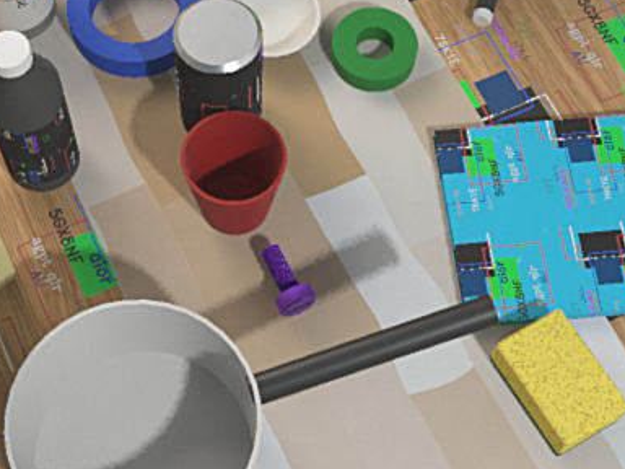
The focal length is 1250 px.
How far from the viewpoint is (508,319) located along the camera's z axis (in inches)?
37.49

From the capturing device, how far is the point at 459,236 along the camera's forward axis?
978mm

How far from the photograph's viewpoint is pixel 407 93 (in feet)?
3.420

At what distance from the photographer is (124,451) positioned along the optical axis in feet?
2.956

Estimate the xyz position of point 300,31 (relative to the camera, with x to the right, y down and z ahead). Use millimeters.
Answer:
(-10, -170, 1056)

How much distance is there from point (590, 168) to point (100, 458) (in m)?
0.446

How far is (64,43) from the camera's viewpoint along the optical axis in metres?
1.049

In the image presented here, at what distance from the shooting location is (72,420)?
35.78 inches

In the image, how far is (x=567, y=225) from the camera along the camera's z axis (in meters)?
0.987

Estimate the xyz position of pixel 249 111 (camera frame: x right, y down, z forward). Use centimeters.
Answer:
(-4.9, -9.6, 97.5)

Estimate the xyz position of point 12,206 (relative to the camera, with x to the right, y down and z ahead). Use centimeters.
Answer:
(-23.9, -2.3, 98.4)

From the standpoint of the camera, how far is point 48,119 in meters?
0.903

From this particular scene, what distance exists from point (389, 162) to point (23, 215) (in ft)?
0.971

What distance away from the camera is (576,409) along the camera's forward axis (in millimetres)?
899
